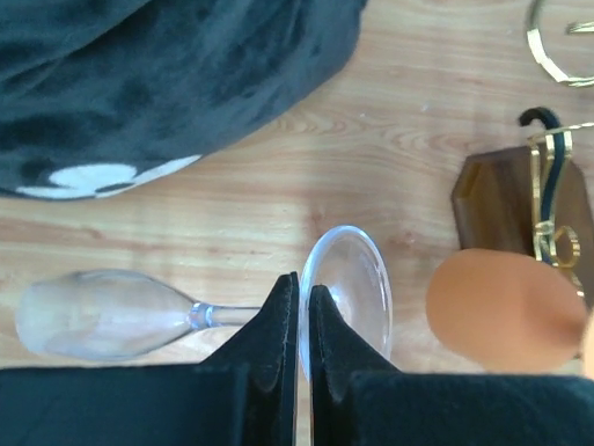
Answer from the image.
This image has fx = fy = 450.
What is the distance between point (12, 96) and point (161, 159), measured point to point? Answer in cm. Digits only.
11.1
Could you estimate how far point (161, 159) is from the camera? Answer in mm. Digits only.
308
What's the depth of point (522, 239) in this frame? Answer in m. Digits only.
0.427
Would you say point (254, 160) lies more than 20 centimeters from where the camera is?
yes
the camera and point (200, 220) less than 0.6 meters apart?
yes
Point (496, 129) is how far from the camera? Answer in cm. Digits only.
45.9
